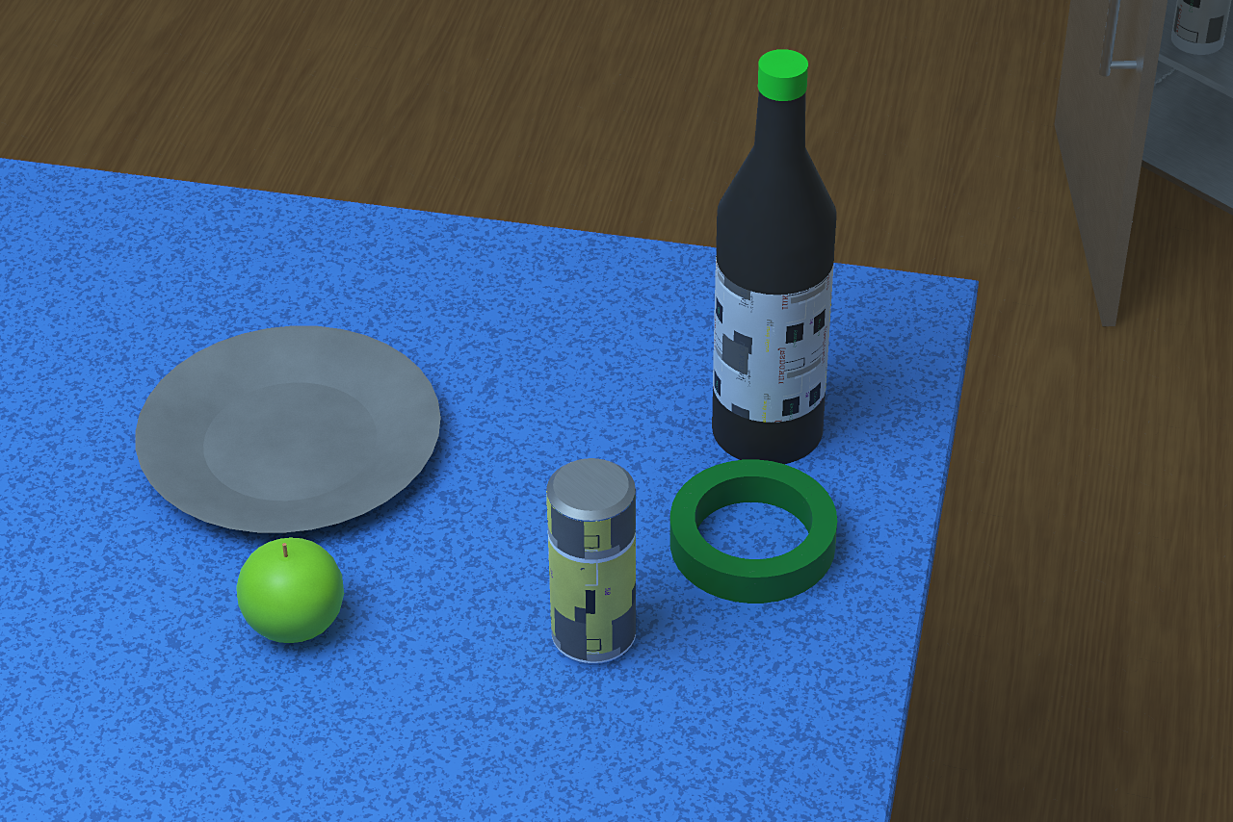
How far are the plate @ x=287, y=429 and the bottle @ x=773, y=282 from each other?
36 cm
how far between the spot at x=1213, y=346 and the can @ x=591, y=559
139 cm
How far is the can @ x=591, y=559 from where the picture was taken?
157 cm
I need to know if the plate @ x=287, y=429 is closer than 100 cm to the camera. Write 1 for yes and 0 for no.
0
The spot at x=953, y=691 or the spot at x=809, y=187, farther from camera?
the spot at x=953, y=691
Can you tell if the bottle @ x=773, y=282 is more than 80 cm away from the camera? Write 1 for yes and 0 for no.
1
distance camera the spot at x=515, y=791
156 cm
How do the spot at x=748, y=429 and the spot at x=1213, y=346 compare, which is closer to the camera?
the spot at x=748, y=429
